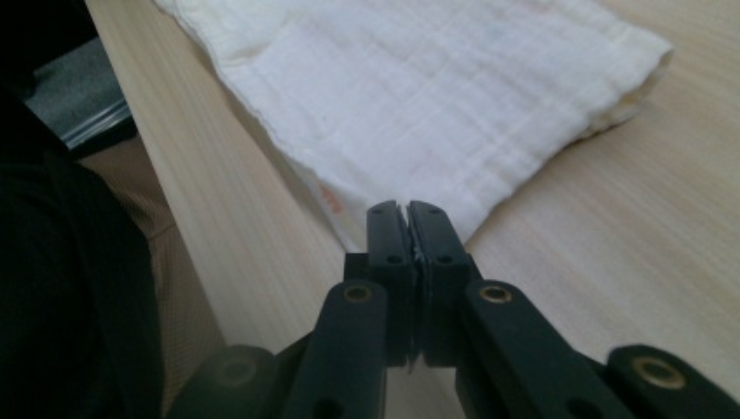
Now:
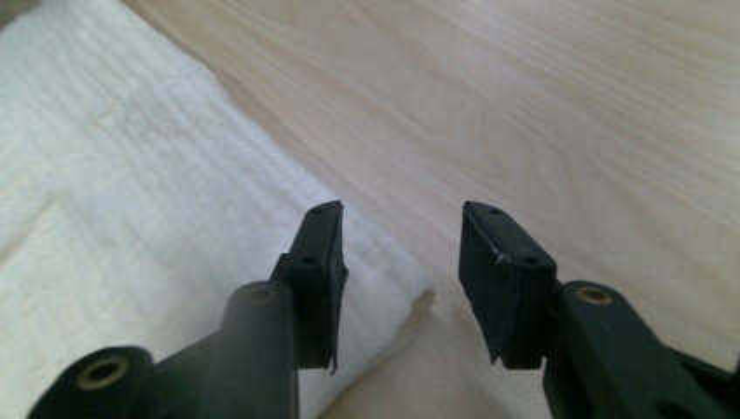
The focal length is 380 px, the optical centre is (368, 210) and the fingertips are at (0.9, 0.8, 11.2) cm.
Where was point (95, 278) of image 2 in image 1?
[337, 70]
